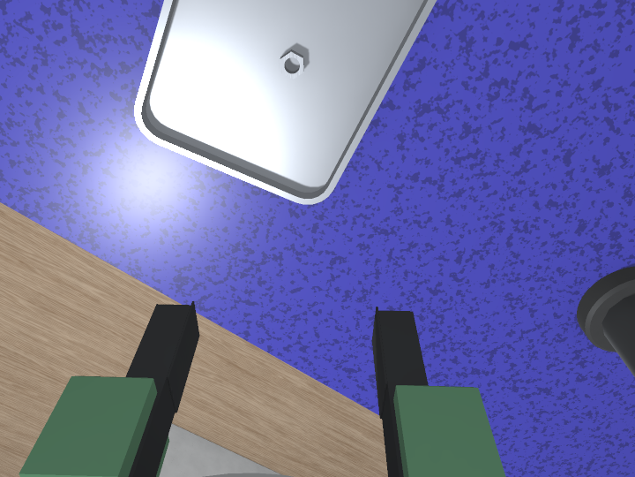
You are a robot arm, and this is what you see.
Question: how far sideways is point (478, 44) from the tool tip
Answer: Should be 4.7 inches right.

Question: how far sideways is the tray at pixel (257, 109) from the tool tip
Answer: Should be 1.5 inches left.

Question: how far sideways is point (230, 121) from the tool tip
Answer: Should be 2.3 inches left.

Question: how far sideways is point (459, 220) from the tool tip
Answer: Should be 5.0 inches right.

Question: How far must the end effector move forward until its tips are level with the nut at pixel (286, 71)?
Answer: 9.0 inches along the approach axis.

